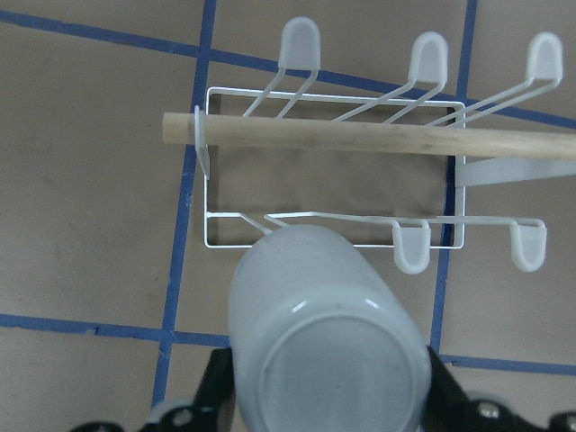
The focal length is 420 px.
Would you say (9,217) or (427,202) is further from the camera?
(427,202)

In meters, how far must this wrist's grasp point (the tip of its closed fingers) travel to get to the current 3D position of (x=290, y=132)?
0.099

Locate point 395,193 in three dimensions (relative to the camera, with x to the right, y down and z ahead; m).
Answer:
(0.095, -0.021, 0.378)

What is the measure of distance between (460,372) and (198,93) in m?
0.345

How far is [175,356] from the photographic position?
0.351m

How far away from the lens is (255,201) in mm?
359

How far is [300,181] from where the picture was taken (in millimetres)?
365

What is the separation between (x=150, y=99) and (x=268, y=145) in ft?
0.657

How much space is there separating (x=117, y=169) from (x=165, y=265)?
0.088 m

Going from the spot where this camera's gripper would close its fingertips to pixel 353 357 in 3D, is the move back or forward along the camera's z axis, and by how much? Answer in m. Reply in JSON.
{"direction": "back", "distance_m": 0.038}

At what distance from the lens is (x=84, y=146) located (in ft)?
1.112

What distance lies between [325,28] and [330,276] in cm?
30.4

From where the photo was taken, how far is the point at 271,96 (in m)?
0.361

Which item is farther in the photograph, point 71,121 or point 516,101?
point 516,101

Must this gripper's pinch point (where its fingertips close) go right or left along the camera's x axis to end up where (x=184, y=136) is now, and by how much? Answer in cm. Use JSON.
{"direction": "left", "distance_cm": 5.8}

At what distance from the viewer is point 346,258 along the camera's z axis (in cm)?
15.0

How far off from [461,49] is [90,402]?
44.8cm

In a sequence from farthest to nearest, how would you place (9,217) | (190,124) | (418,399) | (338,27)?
(338,27), (9,217), (190,124), (418,399)

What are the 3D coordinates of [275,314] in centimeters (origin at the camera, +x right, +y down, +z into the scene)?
(-0.4, 2.8, 12.1)

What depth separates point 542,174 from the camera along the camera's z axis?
24.5 cm

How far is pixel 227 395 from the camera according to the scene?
13.3 centimetres

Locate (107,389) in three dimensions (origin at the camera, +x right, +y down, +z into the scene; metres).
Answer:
(-0.150, 0.142, 0.342)

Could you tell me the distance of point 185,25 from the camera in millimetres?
351

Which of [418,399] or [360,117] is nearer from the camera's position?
[418,399]

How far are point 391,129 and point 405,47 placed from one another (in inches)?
8.91

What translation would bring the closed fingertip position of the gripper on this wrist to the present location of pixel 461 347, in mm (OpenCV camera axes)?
(148, 65, 229)

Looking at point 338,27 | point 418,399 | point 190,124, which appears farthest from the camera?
point 338,27
